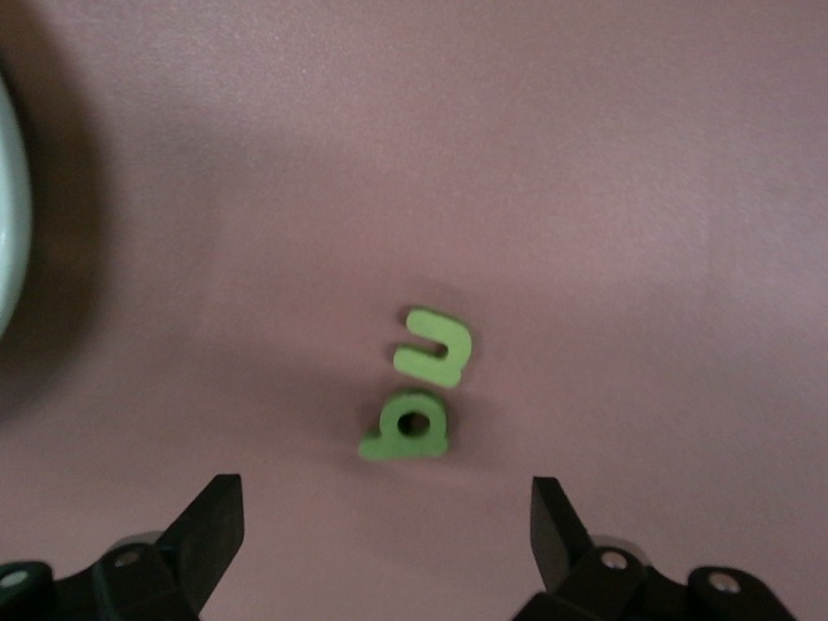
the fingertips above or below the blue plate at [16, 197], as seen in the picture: Below
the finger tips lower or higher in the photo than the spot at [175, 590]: Higher
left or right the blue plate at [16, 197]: Left
